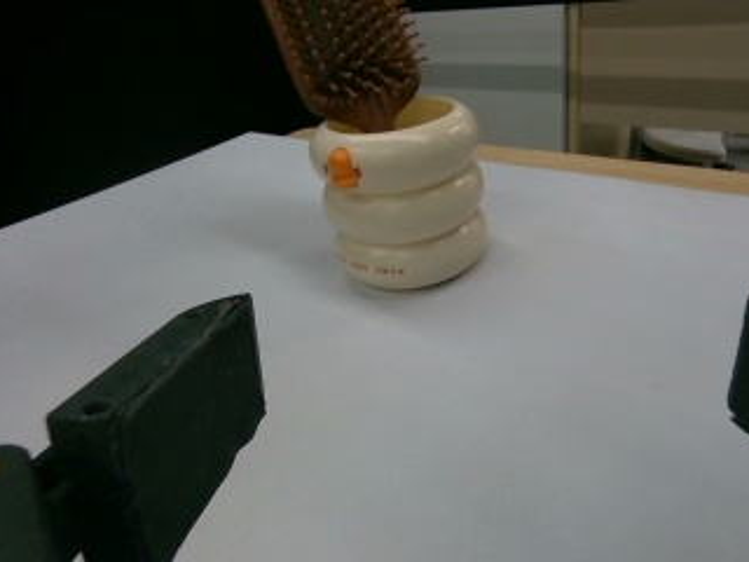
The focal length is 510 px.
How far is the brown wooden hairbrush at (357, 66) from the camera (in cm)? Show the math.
Real size ≈ 7.8 cm
Edge pixels: (286, 66), (417, 66)
Apparent size = 417 - 286 = 131 px
Depth = focal length · real size / apparent size = 510 · 7.8 / 131 = 30.4 cm
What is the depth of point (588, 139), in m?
1.597
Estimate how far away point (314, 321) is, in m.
0.303
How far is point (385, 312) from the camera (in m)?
0.305
